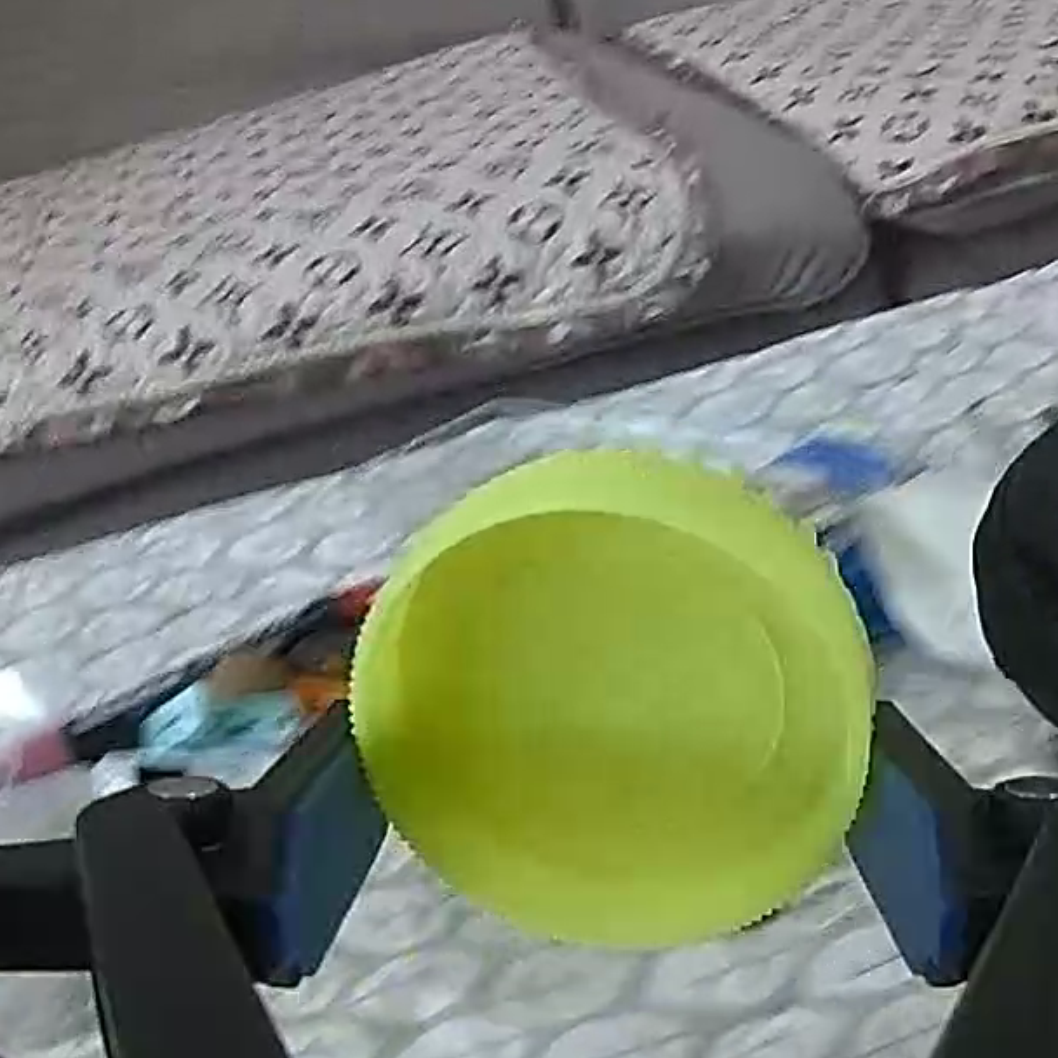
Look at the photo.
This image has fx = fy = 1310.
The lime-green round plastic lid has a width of 5cm.
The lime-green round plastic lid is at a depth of 13cm.
